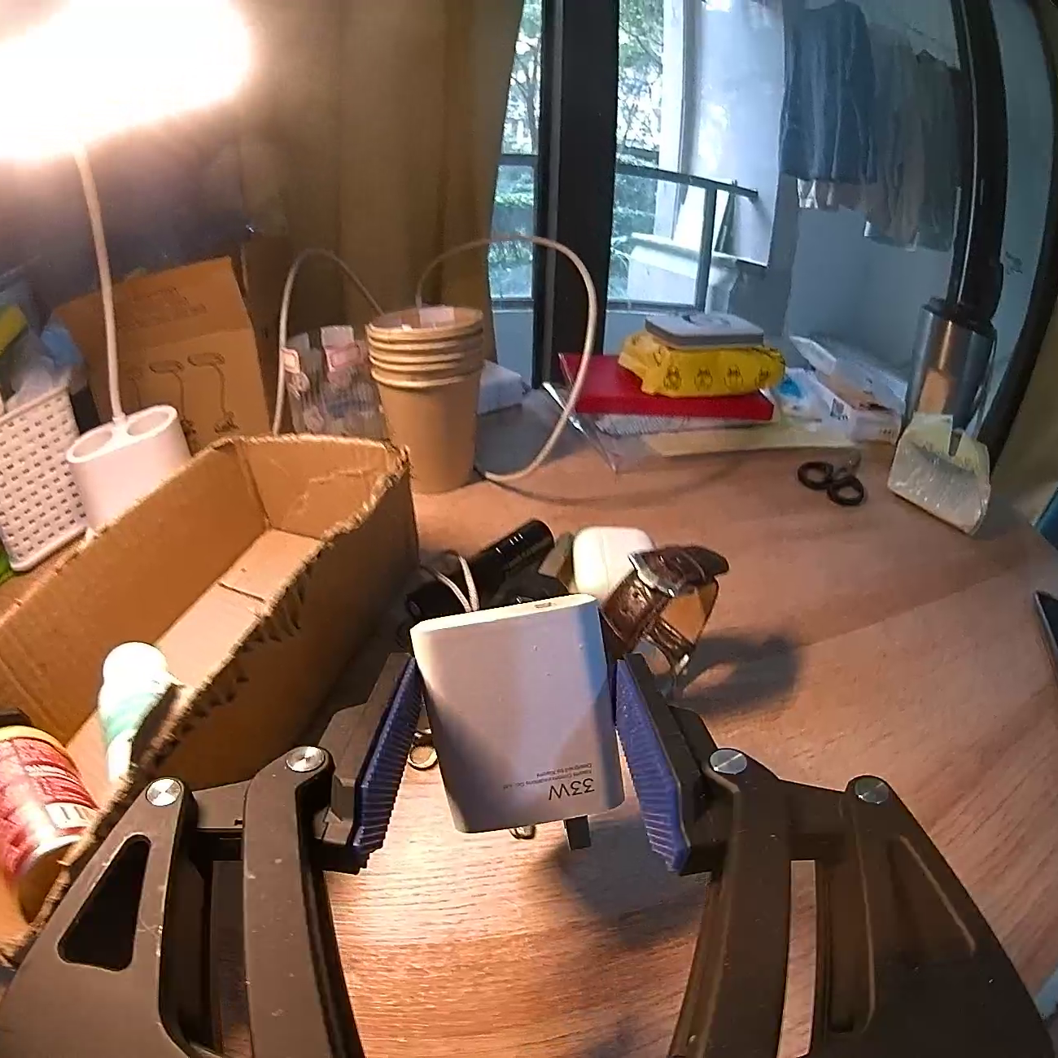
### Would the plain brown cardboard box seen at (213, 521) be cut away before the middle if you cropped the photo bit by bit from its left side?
yes

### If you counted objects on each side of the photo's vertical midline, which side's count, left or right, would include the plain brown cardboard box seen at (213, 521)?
left

